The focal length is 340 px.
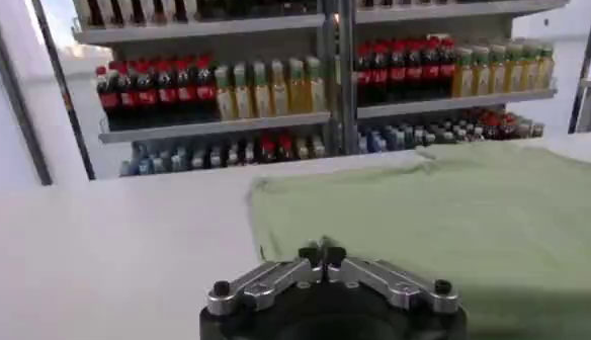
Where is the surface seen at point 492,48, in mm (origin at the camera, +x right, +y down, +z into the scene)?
(817, -506, 1360)

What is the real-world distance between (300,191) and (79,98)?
1.652 meters

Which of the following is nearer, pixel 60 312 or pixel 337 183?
pixel 60 312

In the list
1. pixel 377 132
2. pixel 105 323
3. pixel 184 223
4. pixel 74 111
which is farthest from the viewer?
pixel 377 132

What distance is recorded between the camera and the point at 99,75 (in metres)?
1.232

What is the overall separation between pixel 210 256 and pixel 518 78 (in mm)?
1521

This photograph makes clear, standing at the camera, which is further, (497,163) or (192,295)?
(497,163)

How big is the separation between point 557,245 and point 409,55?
3.744 feet

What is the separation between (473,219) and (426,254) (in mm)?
103

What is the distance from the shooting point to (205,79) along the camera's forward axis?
4.155ft

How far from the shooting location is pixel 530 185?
0.480m

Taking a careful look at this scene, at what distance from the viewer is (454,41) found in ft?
5.343

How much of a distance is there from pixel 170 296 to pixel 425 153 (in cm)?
50.5

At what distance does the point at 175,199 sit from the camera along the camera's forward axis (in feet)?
1.733

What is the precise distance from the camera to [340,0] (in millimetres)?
1132

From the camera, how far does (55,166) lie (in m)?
1.921

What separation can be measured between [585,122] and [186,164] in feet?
5.191

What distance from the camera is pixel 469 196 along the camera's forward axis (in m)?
0.466

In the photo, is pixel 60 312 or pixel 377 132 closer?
pixel 60 312

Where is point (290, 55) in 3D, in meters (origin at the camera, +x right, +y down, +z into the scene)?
(-0.020, -0.526, 1.532)

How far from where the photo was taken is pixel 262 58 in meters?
1.523

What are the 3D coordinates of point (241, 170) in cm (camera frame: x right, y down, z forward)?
(-10.0, 0.1, 62.4)

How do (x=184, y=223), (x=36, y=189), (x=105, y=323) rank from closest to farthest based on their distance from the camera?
1. (x=105, y=323)
2. (x=184, y=223)
3. (x=36, y=189)
